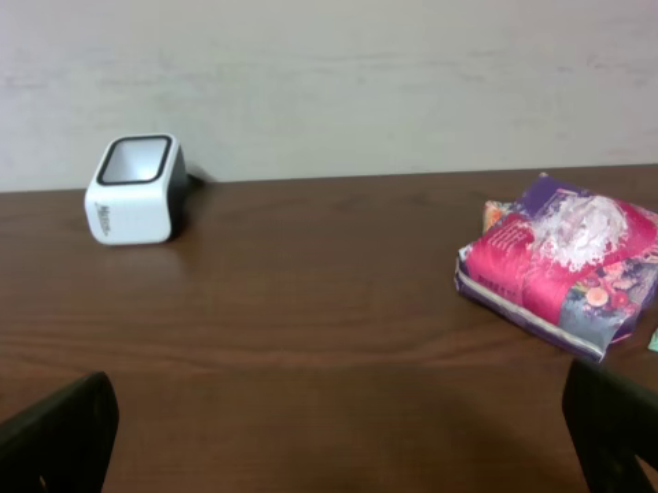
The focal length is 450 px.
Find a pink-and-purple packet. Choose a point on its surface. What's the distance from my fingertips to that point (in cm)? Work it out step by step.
Where the fingertips would meet: pixel (329, 407), depth ≈ 9.5 cm
Pink-and-purple packet: pixel (564, 267), depth ≈ 31.1 cm
Forward = object depth - fingertip depth = 31.1 - 9.5 = 21.6 cm
Right of the fingertips ≈ 16.4 cm
Down from the fingertips ≈ -1.9 cm
Distance = √(forward² + right² + down²) = √(21.6² + 16.4² + (-1.9)²) = 27.2 cm
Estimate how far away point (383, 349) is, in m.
0.33
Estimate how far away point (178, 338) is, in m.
0.35
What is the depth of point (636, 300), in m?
0.29
